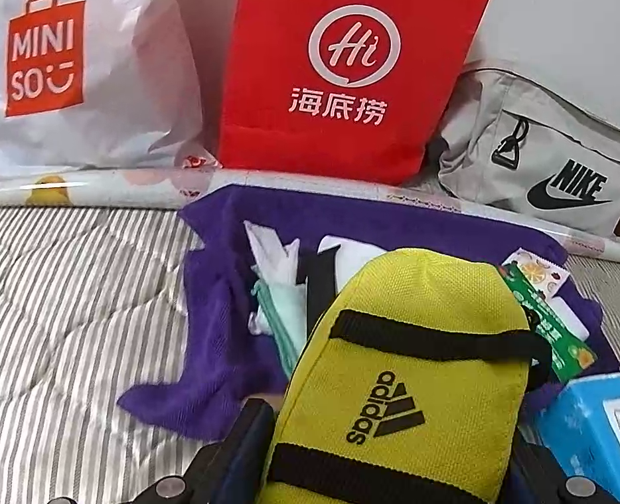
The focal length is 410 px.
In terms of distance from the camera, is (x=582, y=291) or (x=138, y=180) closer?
(x=138, y=180)

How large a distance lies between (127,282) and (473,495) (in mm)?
290

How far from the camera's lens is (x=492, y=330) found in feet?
0.340

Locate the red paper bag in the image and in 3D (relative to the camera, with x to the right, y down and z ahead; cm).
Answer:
[355,54], at (3.6, -18.9, 35.5)

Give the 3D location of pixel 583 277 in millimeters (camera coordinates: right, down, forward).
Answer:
(344, 24, 433)

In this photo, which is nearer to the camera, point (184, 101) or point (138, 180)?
point (138, 180)

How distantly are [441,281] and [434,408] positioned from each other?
0.139ft

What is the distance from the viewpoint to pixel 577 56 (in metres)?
0.456

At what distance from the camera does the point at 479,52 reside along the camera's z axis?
462 millimetres

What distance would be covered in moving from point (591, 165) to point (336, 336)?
48.5 cm

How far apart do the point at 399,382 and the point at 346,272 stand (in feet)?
0.642

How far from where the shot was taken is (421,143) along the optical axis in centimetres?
43.2

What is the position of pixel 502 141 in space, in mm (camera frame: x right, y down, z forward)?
(214, -133, 420)

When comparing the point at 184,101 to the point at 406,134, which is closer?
the point at 184,101

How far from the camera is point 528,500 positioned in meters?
0.063

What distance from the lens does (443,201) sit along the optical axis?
40.8 cm

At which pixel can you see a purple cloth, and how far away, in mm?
(222, 386), 205 mm

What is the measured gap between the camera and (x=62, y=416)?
207 mm

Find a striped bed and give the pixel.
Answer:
(16,373)

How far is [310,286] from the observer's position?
28.9 cm
